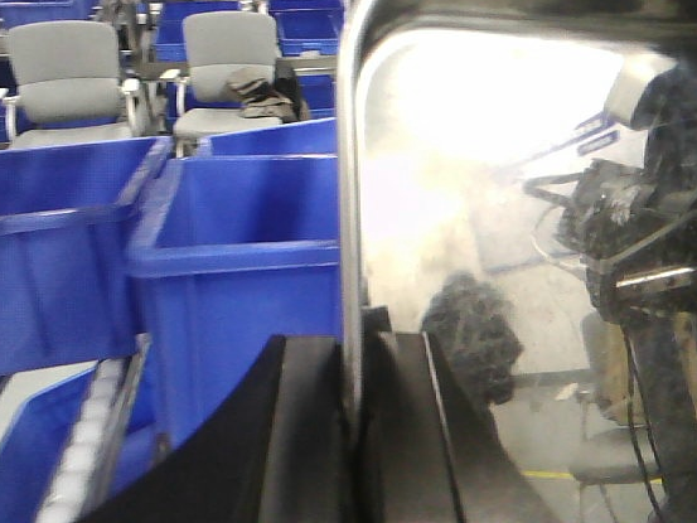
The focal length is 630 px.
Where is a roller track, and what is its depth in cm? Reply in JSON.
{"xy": [82, 459], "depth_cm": 53.7}
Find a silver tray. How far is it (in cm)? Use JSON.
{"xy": [509, 170], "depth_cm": 17.1}
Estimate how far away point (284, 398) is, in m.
0.099
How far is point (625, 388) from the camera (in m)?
0.205
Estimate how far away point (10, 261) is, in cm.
60.6
